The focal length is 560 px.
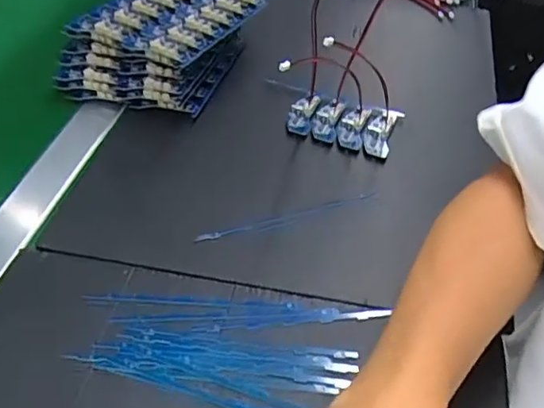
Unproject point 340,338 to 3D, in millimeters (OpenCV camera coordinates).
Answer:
(47, 93, 384)

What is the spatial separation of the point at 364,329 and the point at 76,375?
0.629 ft

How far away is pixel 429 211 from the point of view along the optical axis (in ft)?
2.226

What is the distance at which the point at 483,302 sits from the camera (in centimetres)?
30.4

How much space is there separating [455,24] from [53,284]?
1.801 ft

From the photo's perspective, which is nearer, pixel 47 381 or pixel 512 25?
pixel 47 381

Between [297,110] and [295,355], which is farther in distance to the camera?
[297,110]

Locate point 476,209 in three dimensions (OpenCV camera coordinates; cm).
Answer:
(12.7, 0.3, 33.5)

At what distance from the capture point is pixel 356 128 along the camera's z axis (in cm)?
52.5

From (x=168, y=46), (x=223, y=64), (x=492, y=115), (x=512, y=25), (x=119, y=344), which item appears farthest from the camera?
(x=512, y=25)

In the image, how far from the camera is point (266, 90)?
0.594m

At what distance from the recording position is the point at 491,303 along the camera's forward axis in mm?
305

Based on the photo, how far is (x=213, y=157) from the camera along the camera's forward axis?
22.64 inches

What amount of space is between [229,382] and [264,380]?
0.072 feet

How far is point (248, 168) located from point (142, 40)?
6.39 inches

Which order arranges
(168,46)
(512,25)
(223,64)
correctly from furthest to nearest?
(512,25), (223,64), (168,46)

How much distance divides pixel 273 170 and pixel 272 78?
0.316 feet

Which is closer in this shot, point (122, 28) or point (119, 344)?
point (119, 344)

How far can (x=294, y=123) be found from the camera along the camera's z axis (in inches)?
21.18

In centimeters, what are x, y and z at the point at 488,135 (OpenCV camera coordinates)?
(14.0, -4.4, 34.8)

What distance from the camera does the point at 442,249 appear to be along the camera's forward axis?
0.321 m

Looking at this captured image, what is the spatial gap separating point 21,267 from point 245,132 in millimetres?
244

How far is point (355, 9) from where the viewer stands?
27.43 inches
